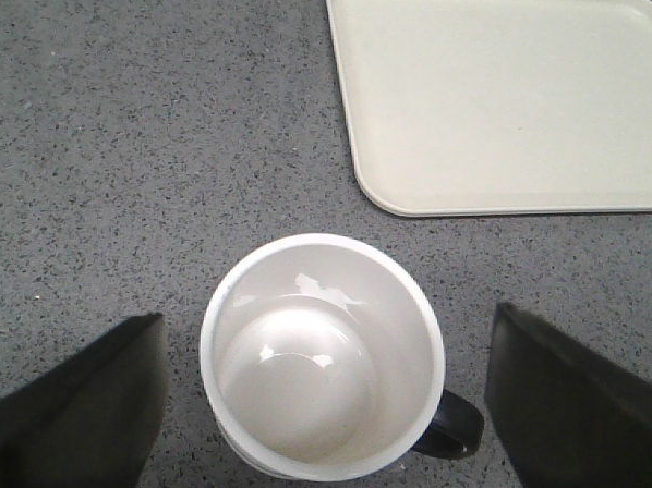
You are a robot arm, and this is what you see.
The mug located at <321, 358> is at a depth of 0.293 m.
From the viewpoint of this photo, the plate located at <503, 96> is 0.400 m away.
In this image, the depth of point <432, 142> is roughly 0.369 m.
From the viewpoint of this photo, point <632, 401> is 0.077 m away.
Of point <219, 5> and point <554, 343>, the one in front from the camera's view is point <554, 343>.
